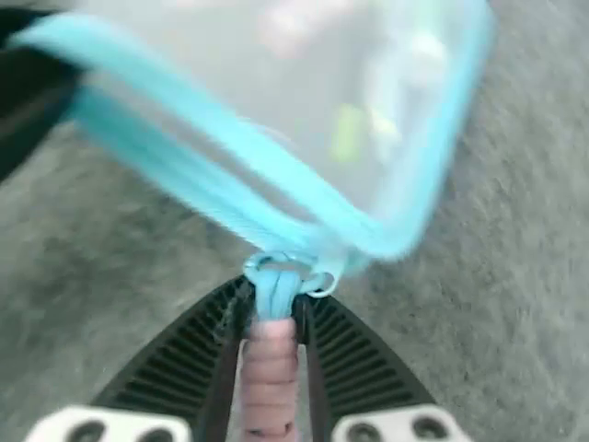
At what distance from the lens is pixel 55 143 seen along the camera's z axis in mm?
214

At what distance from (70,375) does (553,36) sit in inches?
13.38

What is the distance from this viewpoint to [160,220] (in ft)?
0.703

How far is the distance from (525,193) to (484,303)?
0.071 metres

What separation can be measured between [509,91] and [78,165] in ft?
0.821

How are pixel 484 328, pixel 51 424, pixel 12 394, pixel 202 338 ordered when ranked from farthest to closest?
pixel 484 328
pixel 12 394
pixel 202 338
pixel 51 424

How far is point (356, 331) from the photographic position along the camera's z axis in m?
0.107

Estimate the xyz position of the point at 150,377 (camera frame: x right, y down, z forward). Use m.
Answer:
(-0.032, 0.032, 0.086)

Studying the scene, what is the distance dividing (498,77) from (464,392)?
18.6 centimetres

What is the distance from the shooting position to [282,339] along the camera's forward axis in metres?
0.120

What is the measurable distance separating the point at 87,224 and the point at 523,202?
241 millimetres

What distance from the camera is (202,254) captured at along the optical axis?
0.215m

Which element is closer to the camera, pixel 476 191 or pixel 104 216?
pixel 104 216

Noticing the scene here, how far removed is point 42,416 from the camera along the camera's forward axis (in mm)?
196

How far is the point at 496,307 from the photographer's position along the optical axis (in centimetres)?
23.4

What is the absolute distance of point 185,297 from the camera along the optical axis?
211 mm

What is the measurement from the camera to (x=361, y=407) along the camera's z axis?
0.269 ft

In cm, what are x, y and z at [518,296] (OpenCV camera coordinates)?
(12.2, 4.2, 23.7)

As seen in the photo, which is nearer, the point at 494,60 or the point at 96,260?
the point at 96,260

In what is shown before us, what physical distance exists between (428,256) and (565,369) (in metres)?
0.100

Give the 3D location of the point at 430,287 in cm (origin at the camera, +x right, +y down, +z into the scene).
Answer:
(7.0, 3.7, 23.0)

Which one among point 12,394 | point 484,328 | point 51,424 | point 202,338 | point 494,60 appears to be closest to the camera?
point 51,424

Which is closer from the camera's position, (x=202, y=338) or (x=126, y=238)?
(x=202, y=338)
